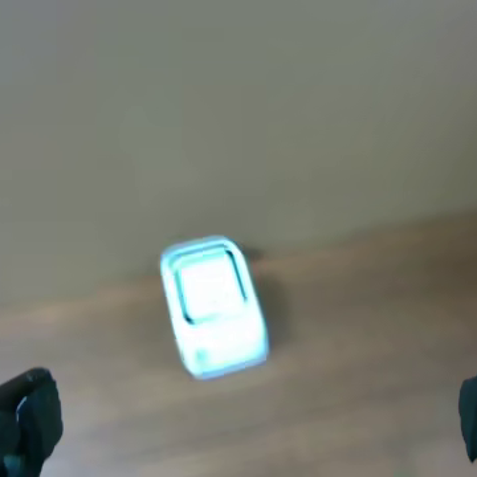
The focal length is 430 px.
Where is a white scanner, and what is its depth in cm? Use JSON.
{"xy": [215, 308], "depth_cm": 45.9}
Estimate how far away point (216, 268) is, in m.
0.481
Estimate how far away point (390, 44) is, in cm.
43.6
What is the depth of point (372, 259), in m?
0.588
